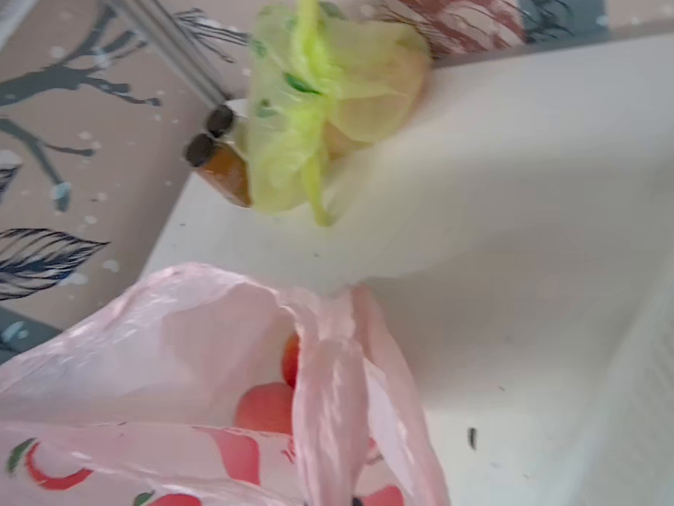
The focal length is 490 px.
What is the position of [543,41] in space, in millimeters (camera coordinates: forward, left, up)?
(589, -246, 236)

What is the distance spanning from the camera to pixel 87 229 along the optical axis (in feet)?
2.484

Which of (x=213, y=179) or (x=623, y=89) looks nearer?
(x=623, y=89)

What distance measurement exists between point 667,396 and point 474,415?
0.487 feet

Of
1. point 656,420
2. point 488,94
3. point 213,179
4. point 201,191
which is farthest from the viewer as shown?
point 201,191

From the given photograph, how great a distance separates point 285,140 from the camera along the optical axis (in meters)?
0.494

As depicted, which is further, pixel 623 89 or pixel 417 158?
pixel 417 158

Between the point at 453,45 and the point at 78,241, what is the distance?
1.991 ft

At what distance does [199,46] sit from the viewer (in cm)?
84.0

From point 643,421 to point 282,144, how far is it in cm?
36.7

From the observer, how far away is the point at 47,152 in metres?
0.700

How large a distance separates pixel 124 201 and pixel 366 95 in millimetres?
502

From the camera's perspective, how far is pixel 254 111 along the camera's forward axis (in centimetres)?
52.9

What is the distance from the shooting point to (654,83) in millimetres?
465

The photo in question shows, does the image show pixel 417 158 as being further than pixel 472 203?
Yes

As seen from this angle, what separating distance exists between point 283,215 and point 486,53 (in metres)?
0.323

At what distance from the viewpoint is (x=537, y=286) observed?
1.430 ft

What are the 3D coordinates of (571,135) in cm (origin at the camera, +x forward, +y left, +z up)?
(48.6, -22.9, 10.8)

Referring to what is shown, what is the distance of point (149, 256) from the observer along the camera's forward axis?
30.23 inches

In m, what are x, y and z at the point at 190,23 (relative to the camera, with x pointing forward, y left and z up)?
(0.799, 0.241, 0.352)

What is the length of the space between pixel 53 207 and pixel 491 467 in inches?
26.15

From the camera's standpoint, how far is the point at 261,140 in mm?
519

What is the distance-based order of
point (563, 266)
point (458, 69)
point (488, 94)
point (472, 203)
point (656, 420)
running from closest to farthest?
point (656, 420), point (563, 266), point (472, 203), point (488, 94), point (458, 69)
